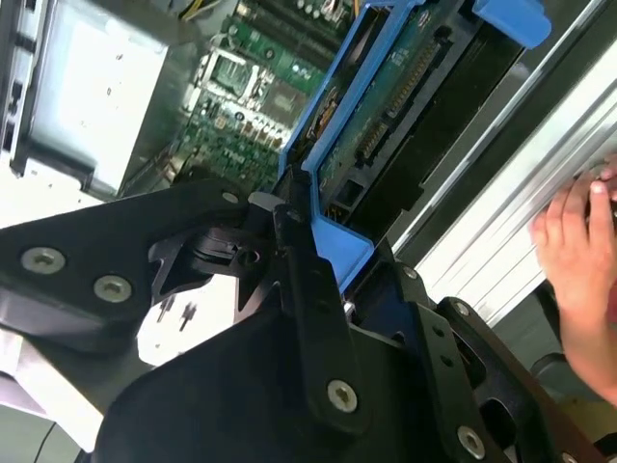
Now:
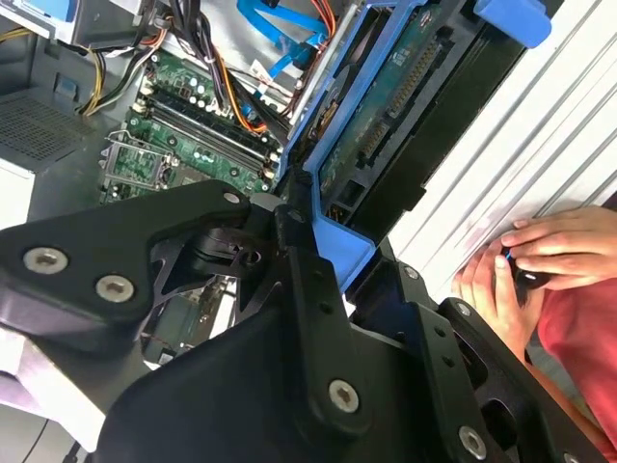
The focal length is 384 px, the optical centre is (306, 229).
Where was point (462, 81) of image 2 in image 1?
moved
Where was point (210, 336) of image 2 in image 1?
hidden
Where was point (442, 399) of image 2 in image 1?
on the gripper
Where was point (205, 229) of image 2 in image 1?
on the gripper
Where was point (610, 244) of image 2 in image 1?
out of view
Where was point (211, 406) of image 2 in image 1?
on the gripper
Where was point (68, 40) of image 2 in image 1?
out of view
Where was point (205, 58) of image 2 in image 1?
out of view
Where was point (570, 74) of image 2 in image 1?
out of view
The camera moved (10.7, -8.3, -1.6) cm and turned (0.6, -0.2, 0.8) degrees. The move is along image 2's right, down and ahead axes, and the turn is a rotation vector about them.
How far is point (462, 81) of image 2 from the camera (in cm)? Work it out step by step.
In image 1: it moved, so can't triangulate
Depth ≈ 10.4 cm
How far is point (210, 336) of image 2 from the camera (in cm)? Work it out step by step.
In image 1: hidden, so can't triangulate
Depth ≈ 45.3 cm
